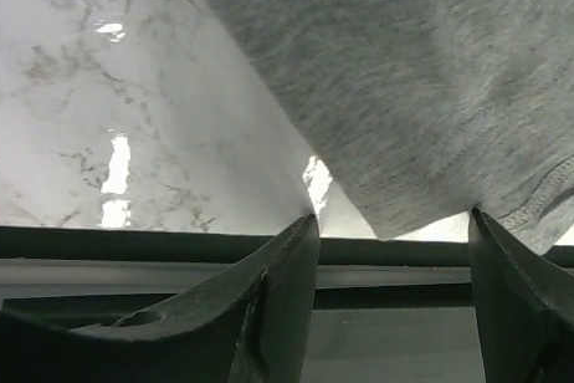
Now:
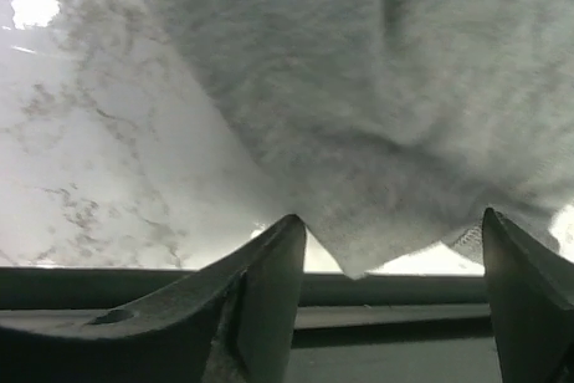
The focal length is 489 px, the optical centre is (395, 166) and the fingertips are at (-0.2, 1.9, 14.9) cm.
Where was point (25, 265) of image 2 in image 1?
[52, 226]
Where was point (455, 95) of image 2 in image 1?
[528, 46]
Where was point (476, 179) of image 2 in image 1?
[544, 140]
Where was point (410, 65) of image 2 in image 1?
[476, 11]
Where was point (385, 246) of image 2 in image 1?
[420, 214]
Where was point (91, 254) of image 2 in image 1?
[115, 216]
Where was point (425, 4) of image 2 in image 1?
out of view
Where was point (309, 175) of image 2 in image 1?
[351, 141]
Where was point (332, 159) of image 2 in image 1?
[379, 124]
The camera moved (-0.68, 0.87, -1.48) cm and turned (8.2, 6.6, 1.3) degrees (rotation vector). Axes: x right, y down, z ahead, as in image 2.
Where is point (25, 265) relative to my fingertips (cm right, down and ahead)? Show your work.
Match in image 1: (52, 226)
Lens distortion: small
Corrected for the turn = (52, 226) rotated by (-8.2, -6.6, -1.3) degrees = (-51, 318)
Parallax in x = -51 − 25 = -76 px
Pixels from centre = -51 − 395 = -446 px
Depth = (focal length × move right − pixels from centre × move ahead) ÷ parallax = (489 × (-0.68) − (-446) × (-1.48)) ÷ (-76) = (-332.52 − 660.08) ÷ (-76) = -992.6 ÷ (-76) = 13.1 cm
Right of the camera ≈ -10.1 cm
Down from the camera ≈ 2.7 cm
From the fingertips = (right, down, depth) − fingertips = (-10.1, 2.7, 13.1) − (-0.2, 1.9, 14.9) = (-9.9, 0.8, -1.8) cm
Would the fingertips close on that exact spot? no
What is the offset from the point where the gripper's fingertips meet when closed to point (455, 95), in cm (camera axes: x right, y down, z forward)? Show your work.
Match in image 1: (528, 46)
Lens distortion: small
Corrected for the turn = (528, 46) rotated by (-8.2, -6.6, -1.3) degrees = (465, 118)
Parallax in y = 118 − 95 = 23 px
Pixels from centre = 118 − 166 = -48 px
Depth = (focal length × move down − pixels from centre × move ahead) ÷ parallax = (489 × 0.87 − (-48) × (-1.48)) ÷ 23 = (425.43 − 71.04) ÷ 23 = 354.39 ÷ 23 = 15.4 cm
Right of the camera = (x − centre x) × depth ÷ focal length = (455 − 395) × 15.4 ÷ 489 = 1.9 cm
Down from the camera = (y − centre y) × depth ÷ focal length = (95 − 166) × 15.4 ÷ 489 = -2.2 cm
From the fingertips = (right, down, depth) − fingertips = (1.9, -2.2, 15.4) − (-0.2, 1.9, 14.9) = (2.1, -4.1, 0.5) cm
Would the fingertips close on that exact spot? no
